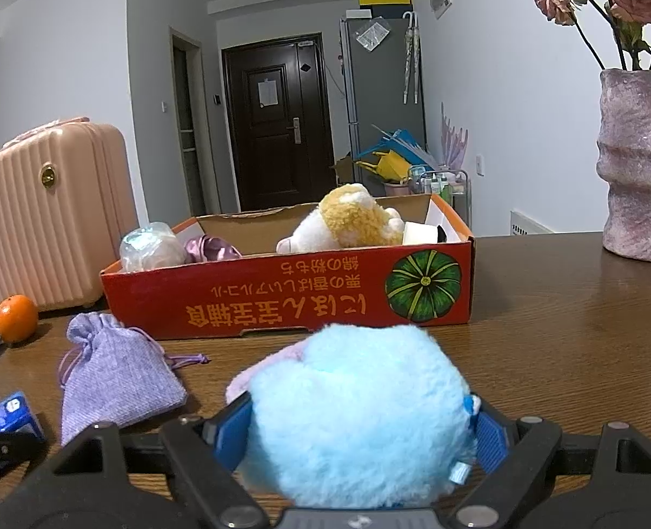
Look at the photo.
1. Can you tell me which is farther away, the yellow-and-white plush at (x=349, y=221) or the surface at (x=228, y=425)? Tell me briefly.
The yellow-and-white plush at (x=349, y=221), it's more distant.
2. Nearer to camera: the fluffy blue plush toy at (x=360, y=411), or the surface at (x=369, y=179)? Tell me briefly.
The nearer one is the fluffy blue plush toy at (x=360, y=411).
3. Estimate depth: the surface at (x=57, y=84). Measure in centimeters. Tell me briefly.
Somewhere near 227.6 cm.
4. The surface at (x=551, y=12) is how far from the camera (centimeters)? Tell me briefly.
39.4 cm, roughly.
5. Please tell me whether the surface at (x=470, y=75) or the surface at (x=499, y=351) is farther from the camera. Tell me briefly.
The surface at (x=470, y=75) is the farther one.
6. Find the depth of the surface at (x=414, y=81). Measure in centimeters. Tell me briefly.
It's about 271.9 cm away.
